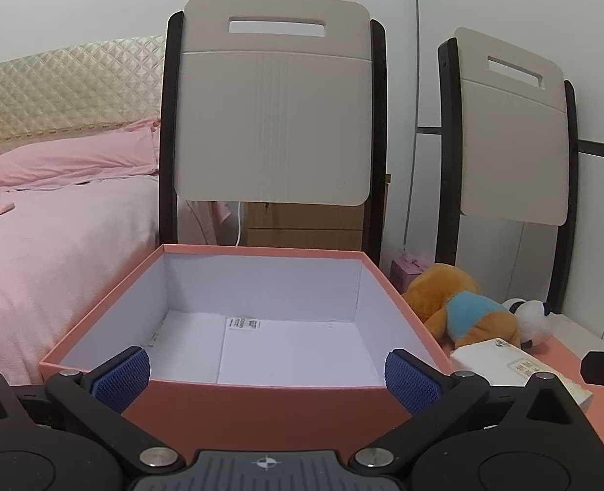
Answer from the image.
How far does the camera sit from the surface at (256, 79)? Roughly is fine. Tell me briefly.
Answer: The depth is 50 centimeters.
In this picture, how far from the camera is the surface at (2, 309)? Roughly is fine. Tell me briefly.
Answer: I'd estimate 21 centimeters.
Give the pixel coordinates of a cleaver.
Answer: I can't tell, because I don't see any cleaver.
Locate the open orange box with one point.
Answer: (260, 405)
